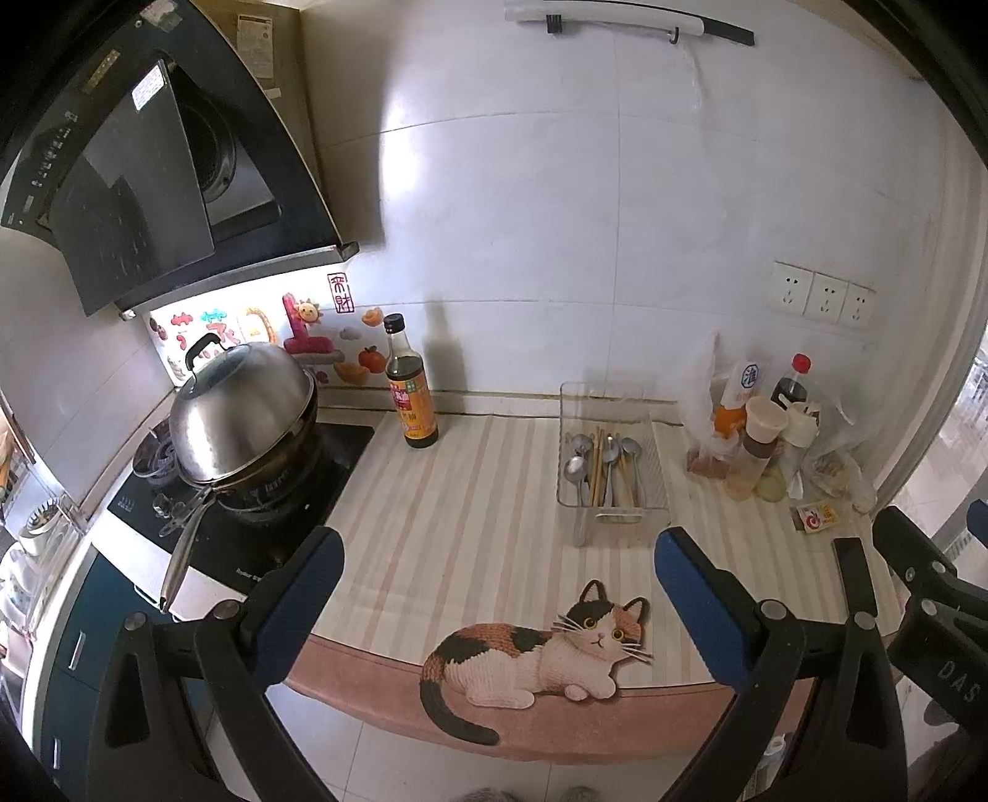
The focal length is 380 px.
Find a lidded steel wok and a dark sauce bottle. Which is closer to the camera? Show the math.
Lidded steel wok: pixel (241, 413), depth ≈ 45.0 cm
Dark sauce bottle: pixel (410, 395), depth ≈ 59.0 cm
Compare the depths: 45.0 < 59.0
Closer to the camera: lidded steel wok
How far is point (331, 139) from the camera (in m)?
0.419
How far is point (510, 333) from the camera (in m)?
0.615
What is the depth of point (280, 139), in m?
0.306
